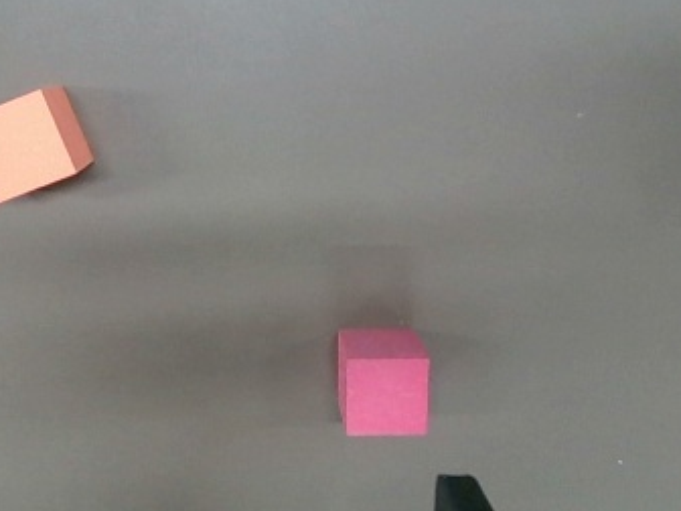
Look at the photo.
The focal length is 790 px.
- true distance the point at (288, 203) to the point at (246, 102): 8.2 centimeters
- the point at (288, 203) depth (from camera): 58.6 centimeters
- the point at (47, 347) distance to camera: 59.4 centimeters
